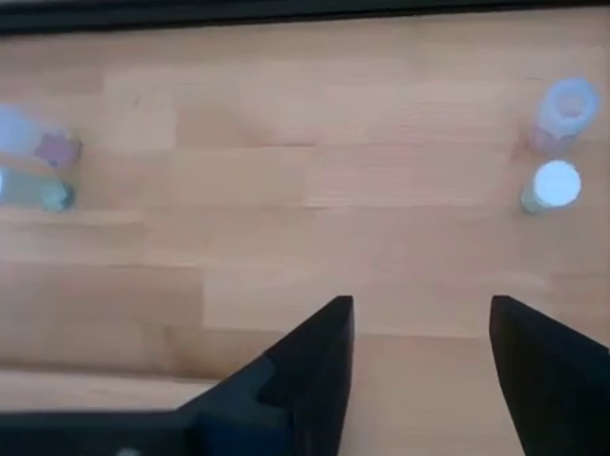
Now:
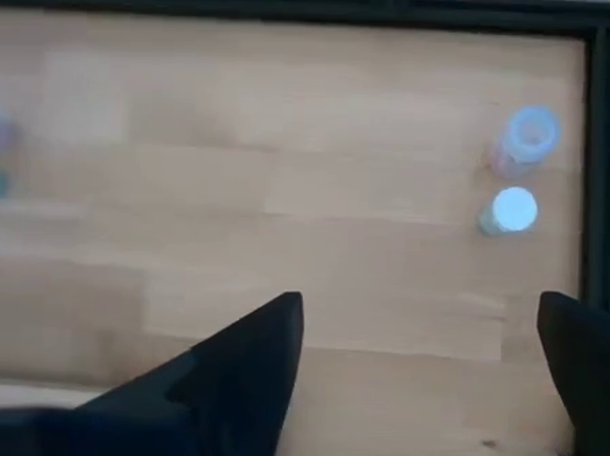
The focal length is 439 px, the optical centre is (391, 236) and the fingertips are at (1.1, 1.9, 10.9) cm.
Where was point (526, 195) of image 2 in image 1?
[568, 169]
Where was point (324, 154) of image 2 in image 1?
[360, 145]
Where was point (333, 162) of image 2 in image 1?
[370, 152]
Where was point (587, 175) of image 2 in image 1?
out of view
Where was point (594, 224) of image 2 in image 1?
out of view
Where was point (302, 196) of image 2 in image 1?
[341, 188]
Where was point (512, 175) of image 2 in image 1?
[552, 151]
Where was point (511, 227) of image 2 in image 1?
[554, 203]
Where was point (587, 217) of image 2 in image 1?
out of view
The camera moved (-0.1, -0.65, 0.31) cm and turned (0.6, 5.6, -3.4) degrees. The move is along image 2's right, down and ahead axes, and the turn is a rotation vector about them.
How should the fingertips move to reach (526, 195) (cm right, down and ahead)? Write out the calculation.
Same point in image 1: (568, 169)
Lens distortion: small
With the camera's turn undone = (568, 169) rotated by (-0.6, -5.6, 3.4) degrees = (523, 185)
Parallax in y = 185 − 195 = -10 px
Pixels from centre = 185 − 236 = -51 px
Depth = (focal length × move down − pixels from centre × move ahead) / parallax = (439 × (-0.65) − (-51) × 0.31) / (-10) = (-285.35 − (-15.81)) / (-10) = -269.54 / (-10) = 27.0 cm
Right of the camera = (x − centre x) × depth / focal length = (526 − 391) × 27.0 / 439 = 8.3 cm
Down from the camera = (y − centre y) × depth / focal length = (195 − 236) × 27.0 / 439 = -2.5 cm
From the fingertips = (right, down, depth) − fingertips = (8.3, -2.5, 27.0) − (1.1, 1.9, 10.9) = (7.2, -4.4, 16.1) cm
Would closing now pinch that exact spot? no
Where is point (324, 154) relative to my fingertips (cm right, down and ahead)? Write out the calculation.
Same point in image 1: (360, 145)
Lens distortion: small
With the camera's turn undone = (360, 145) rotated by (-0.6, -5.6, 3.4) degrees = (322, 146)
Parallax in y = 146 − 154 = -8 px, too small to triangulate
Estimated depth ≈ 32.9 cm
Right of the camera = (x − centre x) × depth / focal length = (324 − 391) × 32.9 / 439 = -5.0 cm
Down from the camera = (y − centre y) × depth / focal length = (154 − 236) × 32.9 / 439 = -6.1 cm
From the fingertips = (right, down, depth) − fingertips = (-5.0, -6.1, 32.9) − (1.1, 1.9, 10.9) = (-6.1, -8.0, 22.0) cm
Would closing now pinch that exact spot? no
